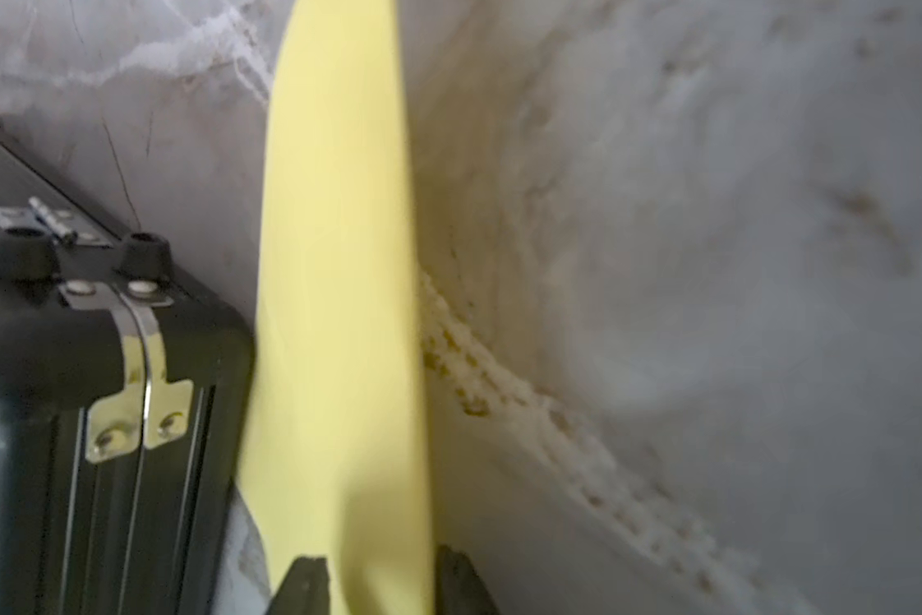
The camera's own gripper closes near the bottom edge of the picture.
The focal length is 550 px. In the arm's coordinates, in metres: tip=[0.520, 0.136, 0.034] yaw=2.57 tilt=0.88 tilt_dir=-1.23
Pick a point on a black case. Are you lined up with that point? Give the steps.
Black case: pixel (14, 427)
Spot straight below the gripper: (386, 583)
Gap right in the picture ≈ -0.054 m
Gap up in the picture ≈ 0.023 m
Picture right, in the arm's axes = (cos(yaw), sin(yaw)) = (cos(2.57), sin(2.57)) = (-0.841, 0.541)
Picture up, in the arm's axes = (-sin(yaw), cos(yaw)) = (-0.541, -0.841)
Move = gap right * picture right + gap up * picture up = -0.054 * (-0.841, 0.541) + 0.023 * (-0.541, -0.841) = (0.033, -0.049) m
New position = tip + move = (0.520, 0.136) + (0.033, -0.049) = (0.553, 0.087) m
Distance to move = sqrt(0.033^2 + (-0.049)^2) = 0.059 m
Lined up (within 0.02 m)? 0.059 >= 0.02, so no
